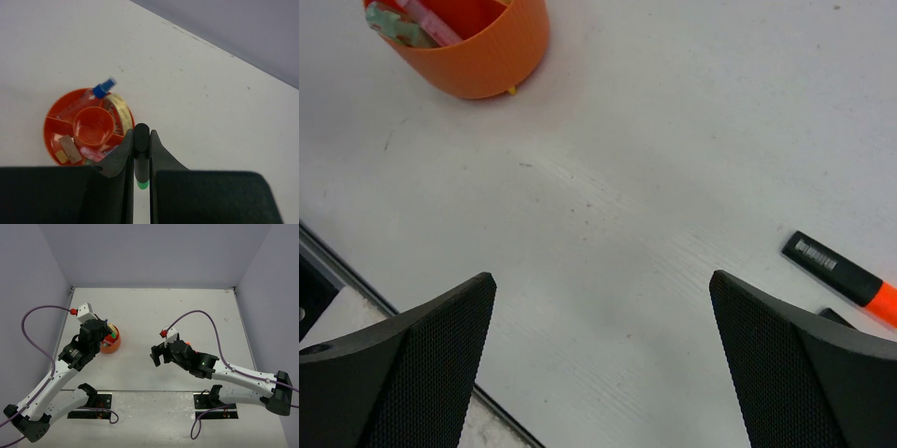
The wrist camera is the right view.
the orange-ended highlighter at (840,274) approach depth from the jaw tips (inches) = 3
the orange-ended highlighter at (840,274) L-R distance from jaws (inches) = right 7
